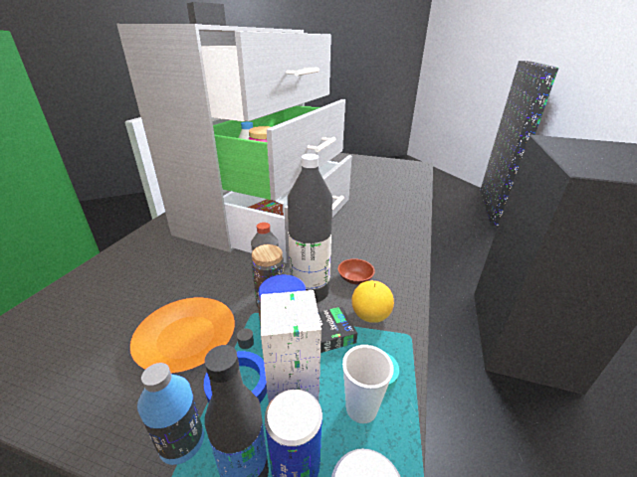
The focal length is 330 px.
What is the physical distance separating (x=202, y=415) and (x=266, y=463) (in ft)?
0.455

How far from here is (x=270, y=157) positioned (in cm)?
68.8

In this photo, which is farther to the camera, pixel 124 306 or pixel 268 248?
pixel 124 306

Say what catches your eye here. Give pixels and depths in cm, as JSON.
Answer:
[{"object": "bottle", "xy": [311, 229], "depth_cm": 61.1}, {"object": "can", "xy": [294, 434], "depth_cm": 35.5}, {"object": "bowl", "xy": [355, 270], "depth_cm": 80.2}]

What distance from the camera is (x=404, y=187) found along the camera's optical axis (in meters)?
1.273

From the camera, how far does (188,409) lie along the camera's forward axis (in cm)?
41.0

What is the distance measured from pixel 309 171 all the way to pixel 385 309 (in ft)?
0.975

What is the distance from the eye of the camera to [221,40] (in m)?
0.946

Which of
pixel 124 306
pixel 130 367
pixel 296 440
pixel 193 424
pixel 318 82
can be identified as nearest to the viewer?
pixel 296 440

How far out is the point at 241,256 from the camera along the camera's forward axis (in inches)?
33.65

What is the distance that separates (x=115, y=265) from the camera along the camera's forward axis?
813 mm

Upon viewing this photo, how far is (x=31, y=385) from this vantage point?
21.06 inches

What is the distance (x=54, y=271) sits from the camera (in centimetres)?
160.5

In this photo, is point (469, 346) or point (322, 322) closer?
point (322, 322)

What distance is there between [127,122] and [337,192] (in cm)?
110.0

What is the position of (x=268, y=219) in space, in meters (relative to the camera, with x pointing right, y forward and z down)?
(-0.119, 0.776, -0.046)

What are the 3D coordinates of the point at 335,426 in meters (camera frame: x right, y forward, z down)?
(0.026, 0.483, 0.279)

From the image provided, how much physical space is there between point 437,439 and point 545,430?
480mm
